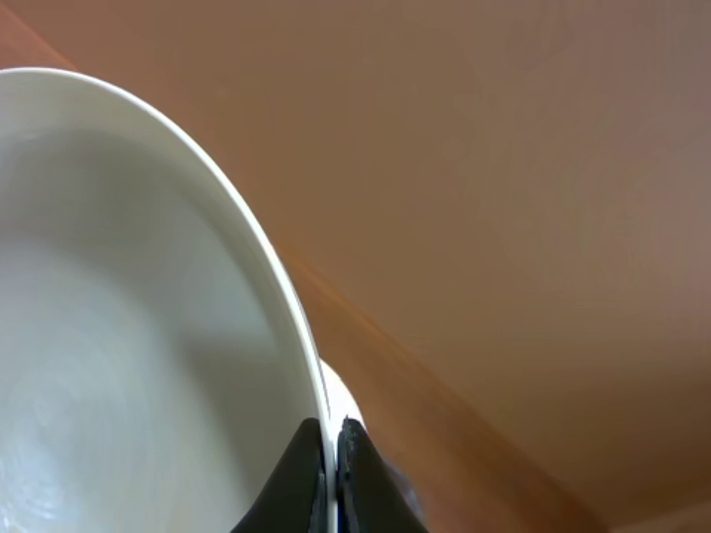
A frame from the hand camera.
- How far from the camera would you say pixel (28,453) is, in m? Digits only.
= 0.128
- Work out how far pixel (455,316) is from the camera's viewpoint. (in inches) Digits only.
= 26.7
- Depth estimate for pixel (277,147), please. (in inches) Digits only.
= 22.4
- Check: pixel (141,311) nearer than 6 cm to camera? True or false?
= False
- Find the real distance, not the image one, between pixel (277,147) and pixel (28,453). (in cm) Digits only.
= 48.3
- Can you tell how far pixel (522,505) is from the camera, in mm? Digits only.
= 718
